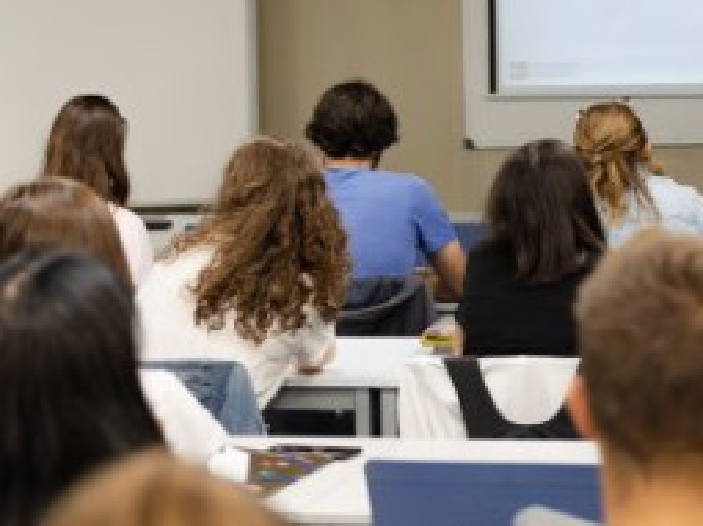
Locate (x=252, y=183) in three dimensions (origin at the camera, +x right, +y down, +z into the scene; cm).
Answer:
(-21, -17, 509)

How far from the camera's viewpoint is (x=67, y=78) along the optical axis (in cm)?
990

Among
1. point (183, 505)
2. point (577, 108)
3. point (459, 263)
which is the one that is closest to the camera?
point (183, 505)

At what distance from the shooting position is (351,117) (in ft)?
21.6

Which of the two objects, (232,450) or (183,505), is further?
(232,450)

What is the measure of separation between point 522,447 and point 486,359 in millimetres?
334

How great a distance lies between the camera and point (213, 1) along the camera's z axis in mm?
9880

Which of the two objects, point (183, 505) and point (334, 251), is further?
point (334, 251)

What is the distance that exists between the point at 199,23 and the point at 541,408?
5.64m

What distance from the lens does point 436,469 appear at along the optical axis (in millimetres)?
3444

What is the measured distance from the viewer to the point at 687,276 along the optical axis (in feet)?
6.66

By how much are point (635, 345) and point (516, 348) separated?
293cm

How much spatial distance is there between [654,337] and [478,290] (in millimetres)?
2970

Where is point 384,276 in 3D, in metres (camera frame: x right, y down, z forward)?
(0.08, 0.03, 6.07)

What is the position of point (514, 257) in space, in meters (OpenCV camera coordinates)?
(0.33, -0.01, 4.93)

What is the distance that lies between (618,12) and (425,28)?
0.88 meters

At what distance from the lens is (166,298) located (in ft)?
16.6

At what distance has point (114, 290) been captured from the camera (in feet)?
7.12

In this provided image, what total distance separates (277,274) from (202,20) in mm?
4948

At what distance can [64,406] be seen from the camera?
84.0 inches

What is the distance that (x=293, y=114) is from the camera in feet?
33.9

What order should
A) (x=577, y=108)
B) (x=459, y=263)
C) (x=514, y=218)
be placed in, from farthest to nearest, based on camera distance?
(x=577, y=108) → (x=459, y=263) → (x=514, y=218)

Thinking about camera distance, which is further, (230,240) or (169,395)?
(230,240)
